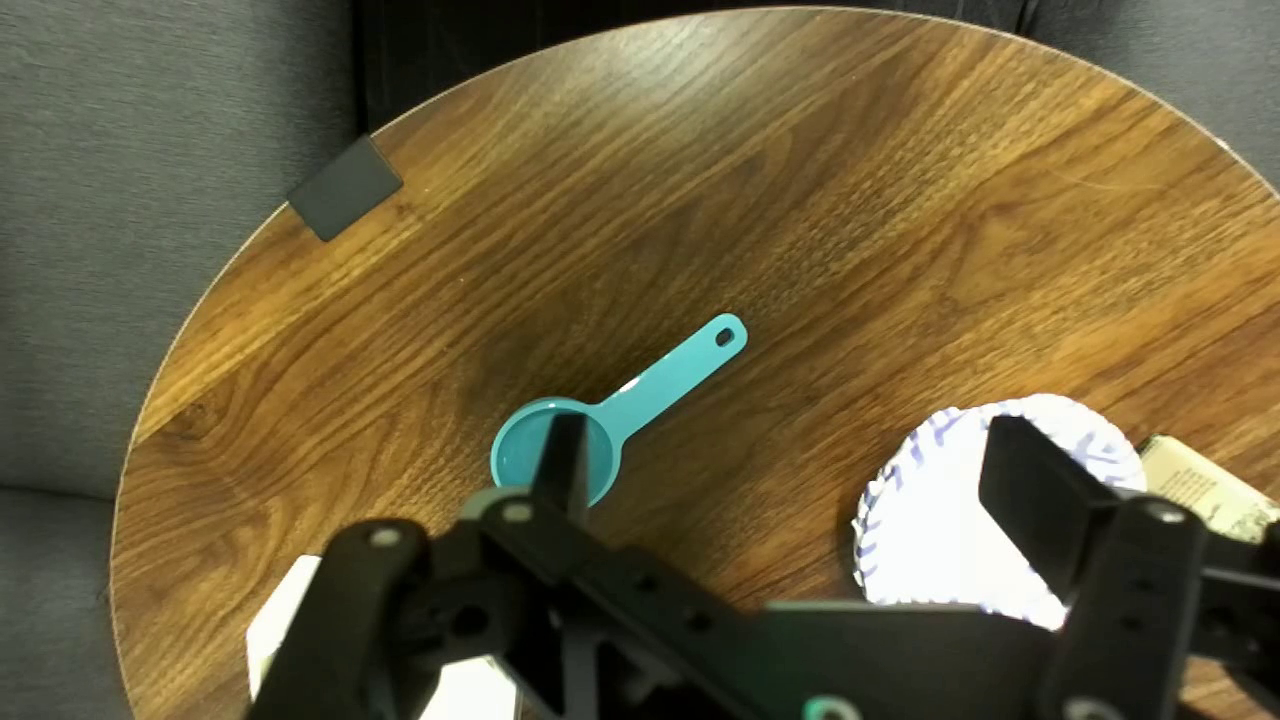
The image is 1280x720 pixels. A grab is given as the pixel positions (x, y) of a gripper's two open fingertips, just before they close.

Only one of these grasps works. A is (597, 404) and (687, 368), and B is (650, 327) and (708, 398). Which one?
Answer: B

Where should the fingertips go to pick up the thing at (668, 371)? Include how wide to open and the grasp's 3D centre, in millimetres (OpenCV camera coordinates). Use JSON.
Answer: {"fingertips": [[619, 350], [681, 412]], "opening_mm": 47, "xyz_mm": [4, 10, 377]}

